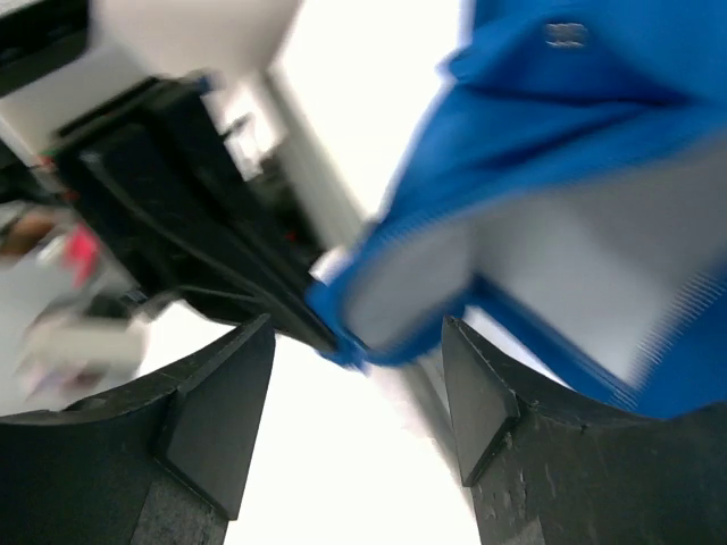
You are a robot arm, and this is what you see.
Which is the closer of the two, the surface at [709, 148] or the surface at [596, 403]? Use a full sentence. -> Comparing the surface at [709, 148] and the surface at [596, 403], the smaller distance from the camera belongs to the surface at [596, 403].
Which is the closer of the two, the surface at [183, 50] or the surface at [508, 233]? Use a full sentence. -> Comparing the surface at [183, 50] and the surface at [508, 233], the smaller distance from the camera belongs to the surface at [508, 233].
Which is the closer of the two, the surface at [487, 435] or the surface at [301, 120]? Use a full sentence. -> Comparing the surface at [487, 435] and the surface at [301, 120], the smaller distance from the camera belongs to the surface at [487, 435].
What's the z-distance of the surface at [603, 335] from the camera, in meters? Use a full sentence. -> The surface at [603, 335] appears at a camera distance of 0.236 m.
Any idea how far the surface at [487, 435] is from the surface at [301, 120], in meters? Use a full sentence. -> Going straight from the surface at [487, 435] to the surface at [301, 120] covers 0.510 m.
